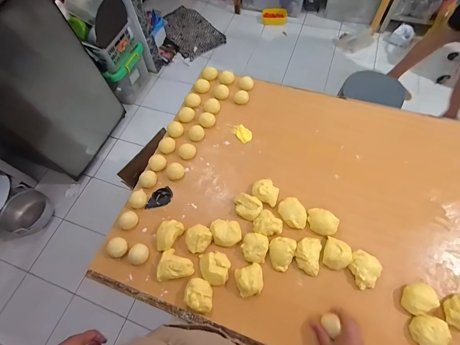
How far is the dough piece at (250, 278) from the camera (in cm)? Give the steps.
Edge pixels: (246, 265), (254, 295)
Physical span: about 6.6 cm
Span in the image = sqrt((254 - 246)^2 + (295 - 265)^2) = 31 px
Focal length: about 260 px
Depth = focal length * physical span / span in the image = 260 * 6.6 / 31 = 55.4 cm
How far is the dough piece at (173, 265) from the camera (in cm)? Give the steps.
Edge pixels: (156, 268), (194, 268)
Physical span: about 8.6 cm
Span in the image = 194 - 156 = 38 px
Depth = focal length * physical span / span in the image = 260 * 8.6 / 38 = 58.8 cm
